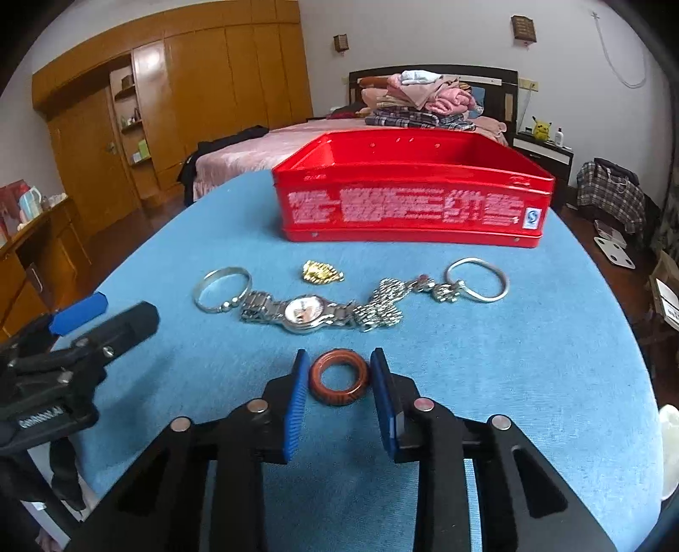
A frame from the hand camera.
In this image, the depth of pixel (274, 101) is roughly two hundred seventy-five centimetres.
The actual distance between pixel (355, 373) and pixel (561, 249) is close to twenty-three centimetres.
The distance between the lens and pixel (123, 205) is two hundred thirty-two centimetres.
